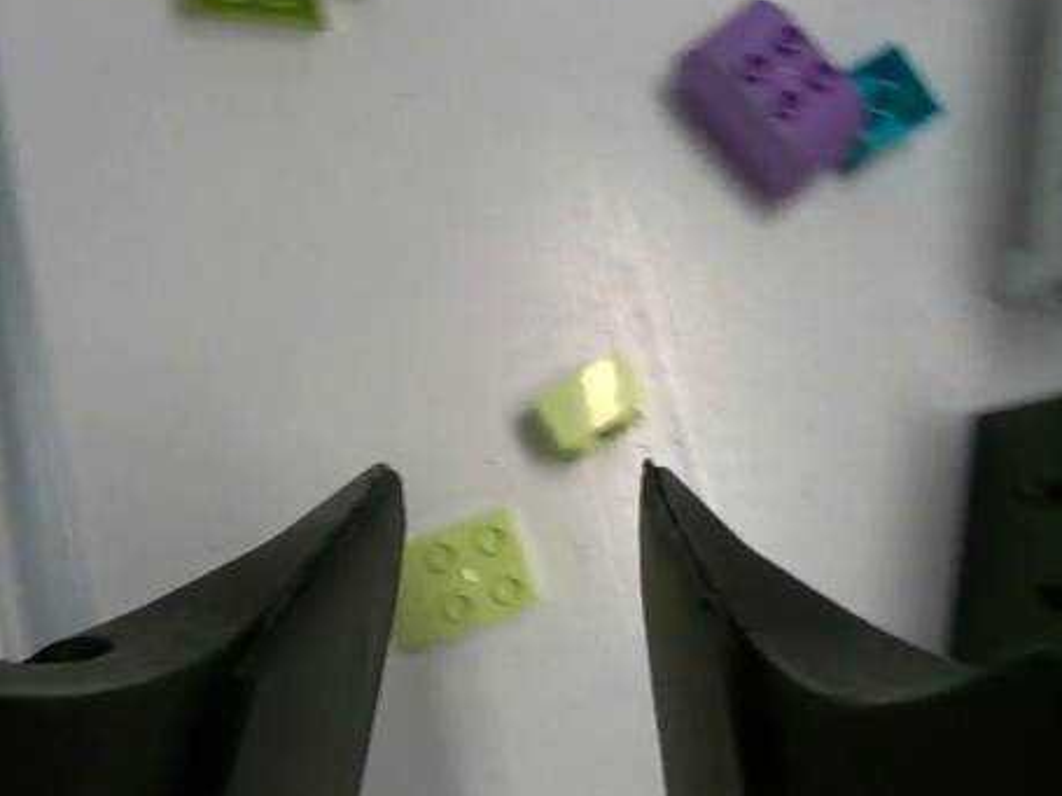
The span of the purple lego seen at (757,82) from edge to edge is 5.9 cm.
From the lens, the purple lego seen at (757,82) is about 29.6 cm away.
